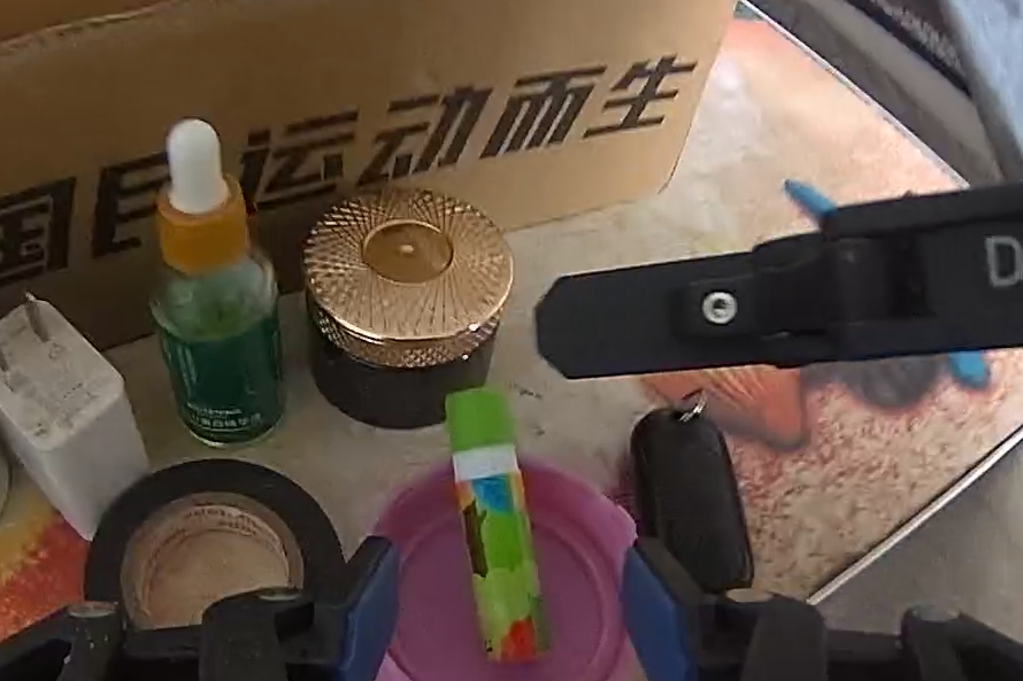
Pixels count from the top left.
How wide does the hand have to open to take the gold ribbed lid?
5.5 cm
